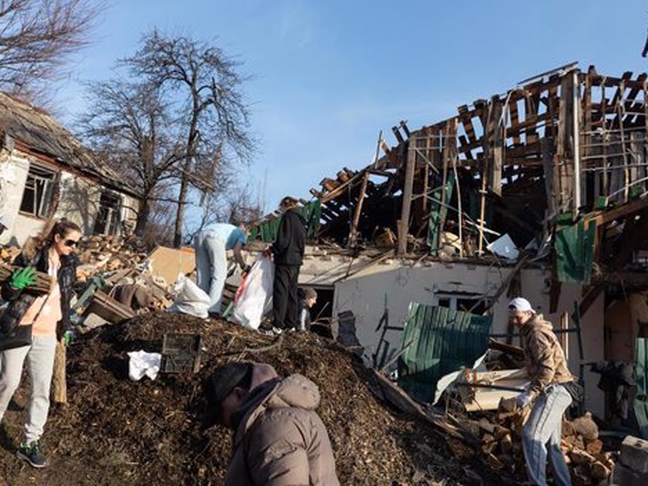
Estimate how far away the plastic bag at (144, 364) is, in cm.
556.2
